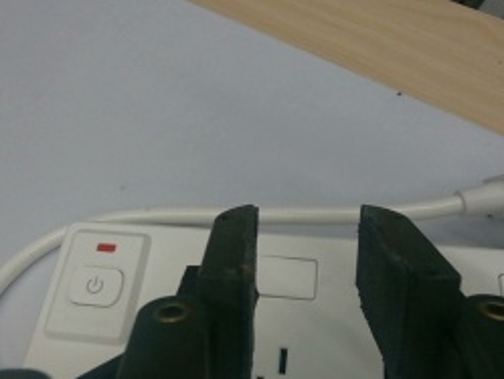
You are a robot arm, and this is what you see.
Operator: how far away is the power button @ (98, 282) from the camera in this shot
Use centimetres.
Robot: 14.7 cm.
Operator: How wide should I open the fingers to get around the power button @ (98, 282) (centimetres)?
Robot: 1.2 cm.
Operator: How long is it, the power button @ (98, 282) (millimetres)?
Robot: 18 mm.
